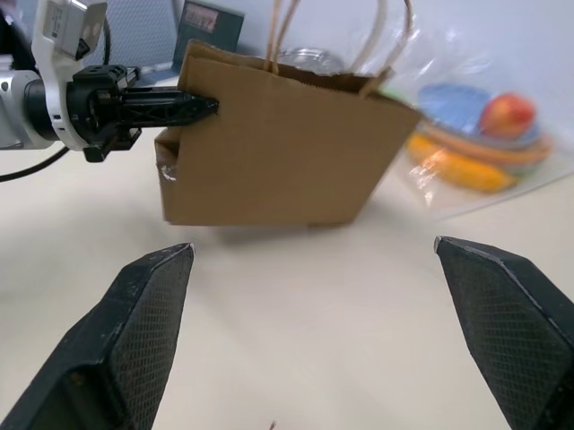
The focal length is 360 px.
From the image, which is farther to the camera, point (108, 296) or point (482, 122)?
point (482, 122)

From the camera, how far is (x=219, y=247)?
393 mm

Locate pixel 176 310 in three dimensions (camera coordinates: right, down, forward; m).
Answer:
(-0.026, 0.024, 0.087)

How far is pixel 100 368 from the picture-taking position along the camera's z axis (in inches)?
2.20

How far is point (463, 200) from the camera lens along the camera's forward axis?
49.7 centimetres

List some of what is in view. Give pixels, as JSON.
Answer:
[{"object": "paper bag", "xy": [288, 153]}]

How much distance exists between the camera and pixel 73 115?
256 mm

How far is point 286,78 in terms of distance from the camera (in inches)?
11.64

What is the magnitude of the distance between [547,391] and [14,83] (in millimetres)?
334

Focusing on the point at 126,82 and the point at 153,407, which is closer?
the point at 153,407

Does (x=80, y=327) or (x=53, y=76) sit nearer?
(x=80, y=327)

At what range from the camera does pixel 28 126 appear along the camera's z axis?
10.43 inches

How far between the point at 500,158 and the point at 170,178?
463mm

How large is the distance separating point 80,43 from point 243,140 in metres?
0.132

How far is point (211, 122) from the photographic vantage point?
0.279m

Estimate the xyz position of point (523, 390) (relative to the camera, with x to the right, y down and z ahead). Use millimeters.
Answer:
(46, 33, 66)

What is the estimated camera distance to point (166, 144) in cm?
30.7

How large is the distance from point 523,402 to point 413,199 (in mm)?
447
